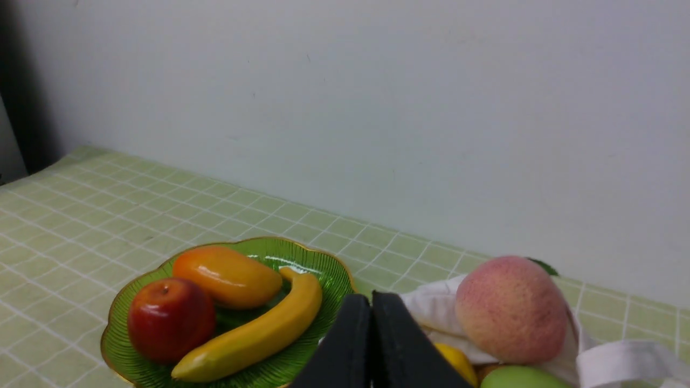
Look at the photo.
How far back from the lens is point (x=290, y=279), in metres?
about 0.554m
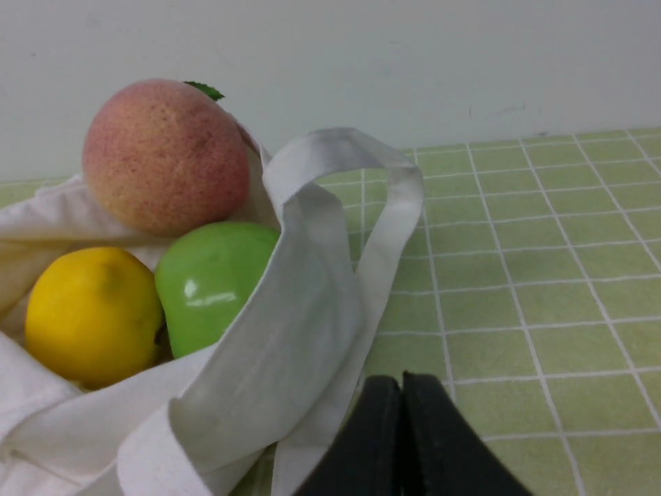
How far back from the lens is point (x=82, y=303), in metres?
about 0.288m
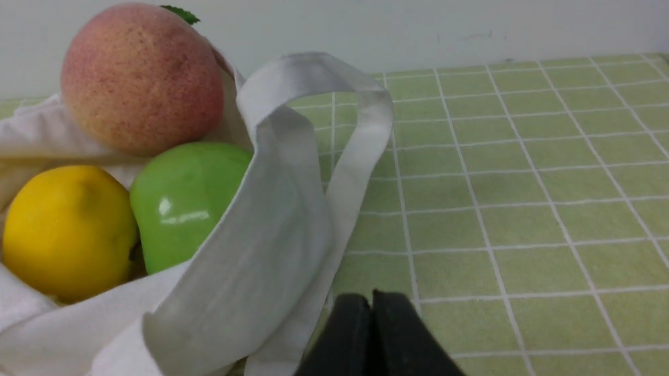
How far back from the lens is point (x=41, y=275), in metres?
about 0.287m
